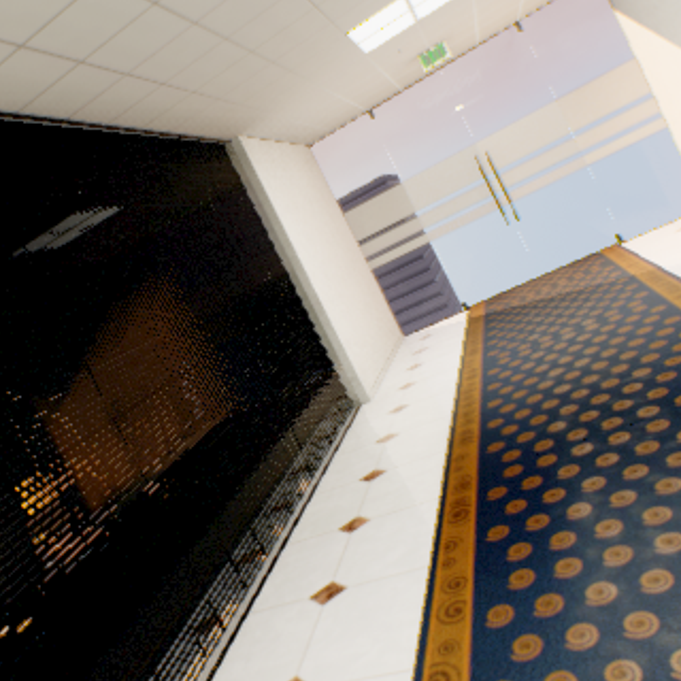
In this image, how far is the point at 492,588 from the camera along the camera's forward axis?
295 centimetres

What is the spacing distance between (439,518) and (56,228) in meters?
2.61

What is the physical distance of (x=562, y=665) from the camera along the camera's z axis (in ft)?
7.75

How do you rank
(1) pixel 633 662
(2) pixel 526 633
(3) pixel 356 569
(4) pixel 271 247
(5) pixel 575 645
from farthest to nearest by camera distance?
1. (4) pixel 271 247
2. (3) pixel 356 569
3. (2) pixel 526 633
4. (5) pixel 575 645
5. (1) pixel 633 662

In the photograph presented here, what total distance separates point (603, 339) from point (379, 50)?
3.27 metres

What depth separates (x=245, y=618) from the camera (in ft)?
11.7

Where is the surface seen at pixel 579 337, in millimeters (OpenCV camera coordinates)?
(1839, -14, 6017)

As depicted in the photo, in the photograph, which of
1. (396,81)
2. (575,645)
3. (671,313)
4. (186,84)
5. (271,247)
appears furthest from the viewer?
(396,81)

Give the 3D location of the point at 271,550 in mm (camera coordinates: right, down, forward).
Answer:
(-476, 1351, 4341)

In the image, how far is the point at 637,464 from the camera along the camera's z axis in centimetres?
349

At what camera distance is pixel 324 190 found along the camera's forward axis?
9.44m

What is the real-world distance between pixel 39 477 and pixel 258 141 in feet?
18.0

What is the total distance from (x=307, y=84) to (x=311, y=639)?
4.92 meters

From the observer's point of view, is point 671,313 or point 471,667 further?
point 671,313

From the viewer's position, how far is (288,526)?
15.2 ft

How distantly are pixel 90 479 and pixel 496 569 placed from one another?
1831 mm

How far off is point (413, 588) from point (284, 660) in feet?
2.21

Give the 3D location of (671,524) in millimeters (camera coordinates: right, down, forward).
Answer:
(1217, 712, 2909)

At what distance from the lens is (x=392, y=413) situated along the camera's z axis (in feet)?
20.7

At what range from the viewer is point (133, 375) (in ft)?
12.1

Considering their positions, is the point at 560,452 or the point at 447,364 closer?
the point at 560,452

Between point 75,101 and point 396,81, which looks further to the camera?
point 396,81

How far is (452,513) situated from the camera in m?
3.78
